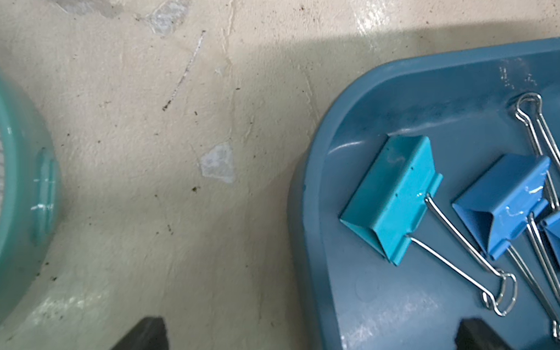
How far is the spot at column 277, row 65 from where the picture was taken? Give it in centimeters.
17.4 centimetres.
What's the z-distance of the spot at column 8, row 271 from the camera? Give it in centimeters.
12.5 centimetres.
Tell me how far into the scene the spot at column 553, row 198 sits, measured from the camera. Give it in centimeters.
20.3 centimetres.
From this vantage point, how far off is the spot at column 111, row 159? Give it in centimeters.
15.7 centimetres.
